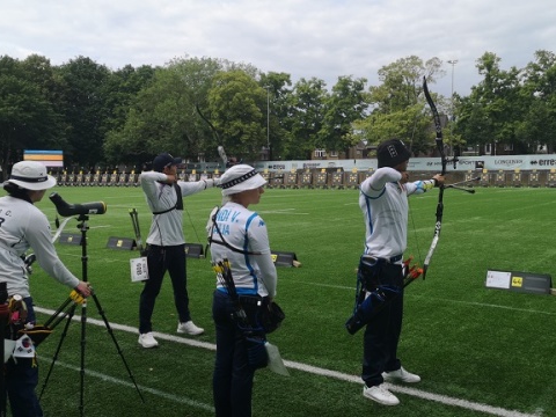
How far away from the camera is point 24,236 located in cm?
362

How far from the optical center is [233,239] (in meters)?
3.49

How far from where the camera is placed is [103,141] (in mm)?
78424

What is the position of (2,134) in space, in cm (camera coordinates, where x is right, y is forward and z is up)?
(-3533, 6895, 947)

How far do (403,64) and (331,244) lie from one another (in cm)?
4648

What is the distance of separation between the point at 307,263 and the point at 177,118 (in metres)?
57.0

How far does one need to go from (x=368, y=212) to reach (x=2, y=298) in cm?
291

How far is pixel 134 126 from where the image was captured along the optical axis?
6811cm

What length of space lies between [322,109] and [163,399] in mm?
64861

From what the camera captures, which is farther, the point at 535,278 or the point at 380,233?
the point at 535,278

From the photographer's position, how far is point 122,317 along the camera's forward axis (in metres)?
7.37

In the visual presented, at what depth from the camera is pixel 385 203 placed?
454 centimetres

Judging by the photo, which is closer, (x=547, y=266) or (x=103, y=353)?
(x=103, y=353)

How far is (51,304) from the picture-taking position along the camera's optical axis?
813cm

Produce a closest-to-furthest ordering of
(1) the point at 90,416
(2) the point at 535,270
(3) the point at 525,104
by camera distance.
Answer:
(1) the point at 90,416 < (2) the point at 535,270 < (3) the point at 525,104

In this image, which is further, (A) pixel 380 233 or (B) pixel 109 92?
(B) pixel 109 92

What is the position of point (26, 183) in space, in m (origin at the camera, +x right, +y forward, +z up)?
(-1.71, 3.64, 0.17)

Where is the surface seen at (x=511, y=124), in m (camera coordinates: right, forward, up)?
(26.62, 58.26, 9.58)

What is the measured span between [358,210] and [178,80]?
50.8 m

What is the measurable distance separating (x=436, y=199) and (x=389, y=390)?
2439cm

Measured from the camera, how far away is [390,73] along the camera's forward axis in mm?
56027

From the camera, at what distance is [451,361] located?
541 centimetres

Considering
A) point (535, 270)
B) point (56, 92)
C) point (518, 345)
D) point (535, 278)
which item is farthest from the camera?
point (56, 92)
